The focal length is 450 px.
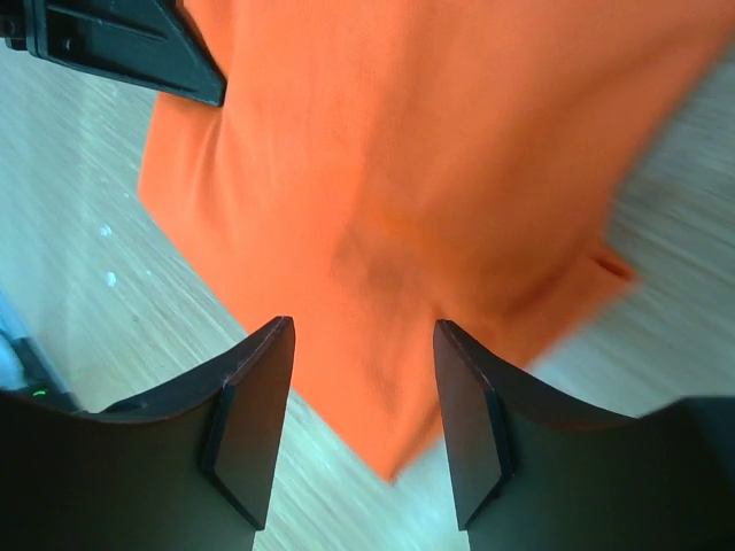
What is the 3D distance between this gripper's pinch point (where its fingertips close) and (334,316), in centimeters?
7.4

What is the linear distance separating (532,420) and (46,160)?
501mm

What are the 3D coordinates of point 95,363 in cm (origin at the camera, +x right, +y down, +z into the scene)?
(-28.1, 9.1, 45.8)

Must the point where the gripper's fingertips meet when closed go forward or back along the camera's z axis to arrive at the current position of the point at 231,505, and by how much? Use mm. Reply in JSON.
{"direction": "back", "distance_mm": 63}

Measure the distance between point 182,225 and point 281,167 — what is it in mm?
99

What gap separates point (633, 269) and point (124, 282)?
1.211 ft

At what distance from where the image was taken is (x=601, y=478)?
0.050 metres

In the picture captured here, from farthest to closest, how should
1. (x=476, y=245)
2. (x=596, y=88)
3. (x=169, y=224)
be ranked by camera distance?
(x=169, y=224)
(x=476, y=245)
(x=596, y=88)

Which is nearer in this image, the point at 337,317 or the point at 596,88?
the point at 596,88

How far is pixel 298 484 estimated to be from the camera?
280mm

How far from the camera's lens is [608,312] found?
5.81 inches

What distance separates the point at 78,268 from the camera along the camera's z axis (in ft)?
1.408

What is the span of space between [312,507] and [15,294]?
549mm

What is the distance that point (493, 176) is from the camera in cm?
15.4

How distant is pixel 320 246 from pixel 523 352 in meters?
0.104

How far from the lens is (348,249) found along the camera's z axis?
20.6cm

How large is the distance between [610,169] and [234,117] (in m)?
0.174

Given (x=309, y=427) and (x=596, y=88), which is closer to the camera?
(x=596, y=88)

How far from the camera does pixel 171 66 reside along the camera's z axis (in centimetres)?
21.7

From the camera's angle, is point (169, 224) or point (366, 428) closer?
point (366, 428)

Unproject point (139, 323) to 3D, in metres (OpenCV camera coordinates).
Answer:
(-0.191, 0.040, 0.371)

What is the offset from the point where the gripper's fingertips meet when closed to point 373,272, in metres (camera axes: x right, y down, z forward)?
(0.005, -0.019, 0.052)

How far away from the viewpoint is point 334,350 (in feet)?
0.741

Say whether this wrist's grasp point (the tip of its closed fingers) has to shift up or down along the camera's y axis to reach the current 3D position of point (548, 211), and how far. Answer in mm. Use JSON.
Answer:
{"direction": "up", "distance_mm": 39}

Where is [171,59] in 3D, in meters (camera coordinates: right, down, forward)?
(-0.096, -0.105, 0.216)

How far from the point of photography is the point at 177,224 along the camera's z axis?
282 mm

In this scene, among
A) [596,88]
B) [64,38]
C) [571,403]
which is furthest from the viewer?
[64,38]
